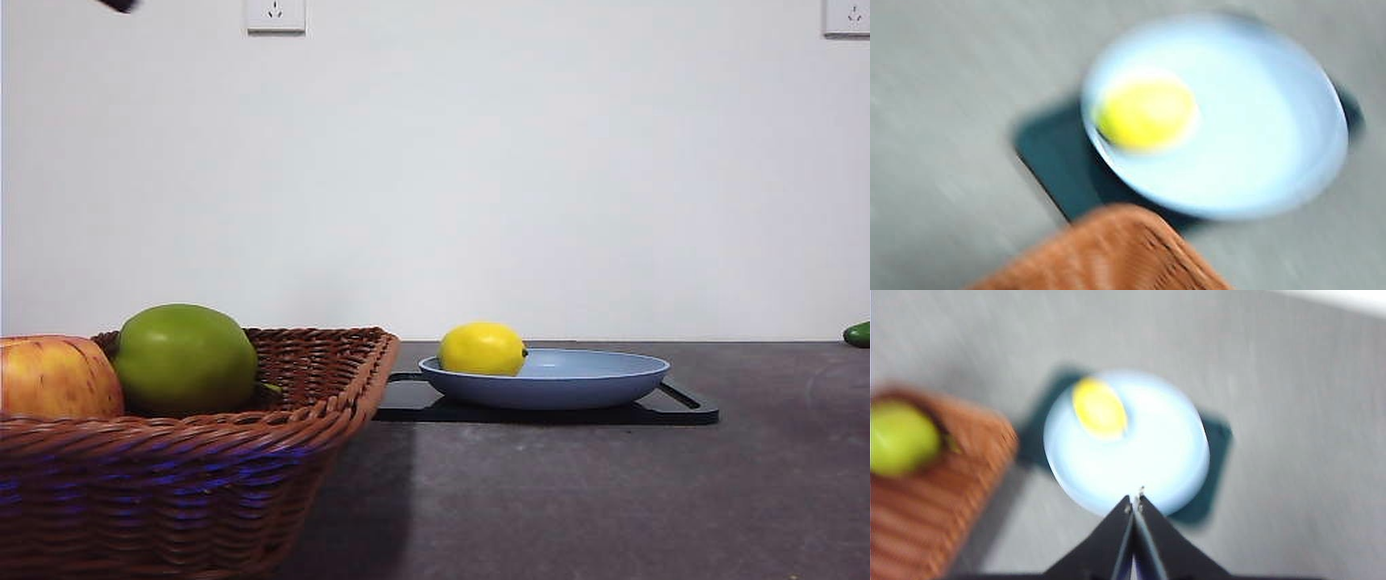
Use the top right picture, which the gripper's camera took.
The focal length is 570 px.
what length is the lemon at (x=1147, y=112) Answer: 81 millimetres
Would you mind estimating how wide the lemon at (x=1147, y=112) is? Answer: 57 millimetres
